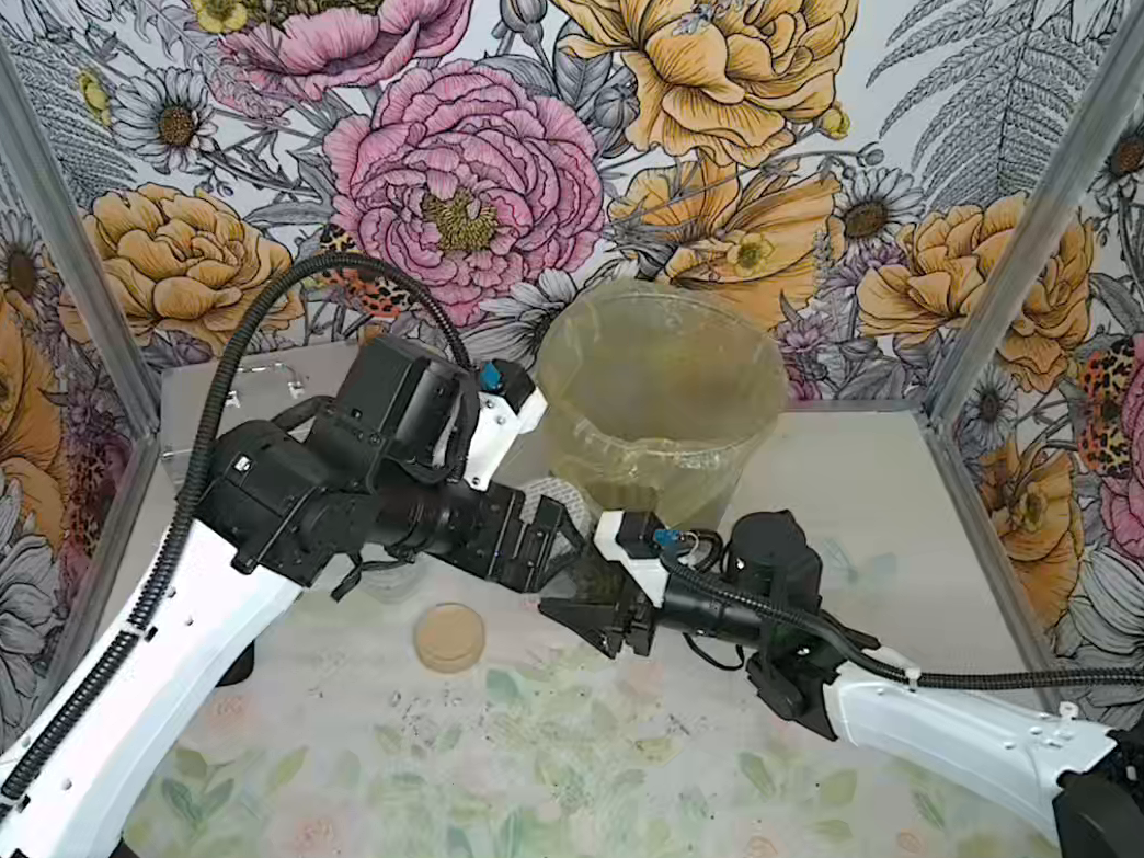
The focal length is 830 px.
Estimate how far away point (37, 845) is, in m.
0.389
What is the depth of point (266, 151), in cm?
96.9
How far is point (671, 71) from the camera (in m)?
0.906
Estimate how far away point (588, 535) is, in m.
0.676
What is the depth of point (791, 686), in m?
0.643
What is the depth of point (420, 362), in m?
0.475
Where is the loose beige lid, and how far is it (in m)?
(448, 637), 0.996 m
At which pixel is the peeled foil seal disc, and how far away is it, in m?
(538, 738), 0.916 m
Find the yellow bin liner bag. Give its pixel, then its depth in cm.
(658, 393), 102.3 cm
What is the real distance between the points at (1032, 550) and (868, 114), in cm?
58.6
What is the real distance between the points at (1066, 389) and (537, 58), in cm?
73.7
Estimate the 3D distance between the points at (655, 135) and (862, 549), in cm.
57.7
